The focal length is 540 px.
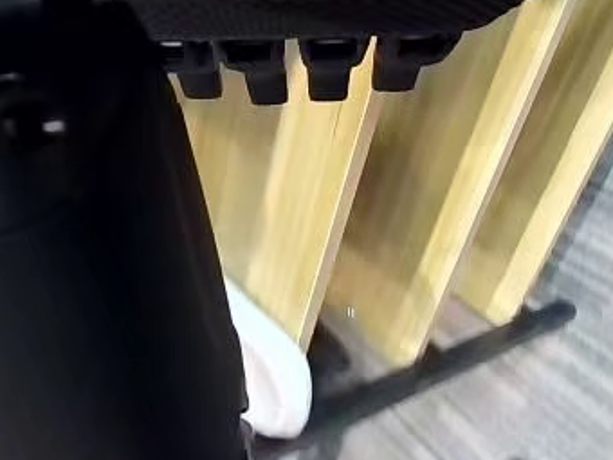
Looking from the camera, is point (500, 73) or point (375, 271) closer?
point (500, 73)

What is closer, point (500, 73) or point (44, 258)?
point (44, 258)

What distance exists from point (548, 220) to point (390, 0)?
61.9 centimetres

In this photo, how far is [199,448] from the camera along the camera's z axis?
0.064 meters

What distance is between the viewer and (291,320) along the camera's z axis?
0.409 meters

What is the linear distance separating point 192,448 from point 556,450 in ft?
2.683

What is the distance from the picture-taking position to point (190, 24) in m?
0.060

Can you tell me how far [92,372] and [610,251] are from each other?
724 mm

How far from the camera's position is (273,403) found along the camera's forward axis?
397 millimetres

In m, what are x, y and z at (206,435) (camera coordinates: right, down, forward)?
(-0.012, 0.024, 0.065)

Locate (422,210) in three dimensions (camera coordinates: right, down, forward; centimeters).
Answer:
(10.9, -1.9, 51.3)

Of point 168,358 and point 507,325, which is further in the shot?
point 507,325

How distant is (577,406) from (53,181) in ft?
2.638

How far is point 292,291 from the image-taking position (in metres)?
0.402

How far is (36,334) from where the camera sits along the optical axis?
48 millimetres

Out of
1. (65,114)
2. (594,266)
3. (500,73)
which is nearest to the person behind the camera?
(65,114)

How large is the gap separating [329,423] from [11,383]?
1.403ft

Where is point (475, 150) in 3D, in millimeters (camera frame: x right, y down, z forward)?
(143, -68, 463)

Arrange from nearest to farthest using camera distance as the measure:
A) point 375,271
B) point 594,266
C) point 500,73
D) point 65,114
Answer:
point 65,114, point 500,73, point 375,271, point 594,266

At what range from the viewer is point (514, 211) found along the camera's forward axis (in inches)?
25.15

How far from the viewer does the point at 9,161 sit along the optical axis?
1.65 inches

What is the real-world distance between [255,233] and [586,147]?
0.377 meters

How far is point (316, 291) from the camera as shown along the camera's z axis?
38.8cm
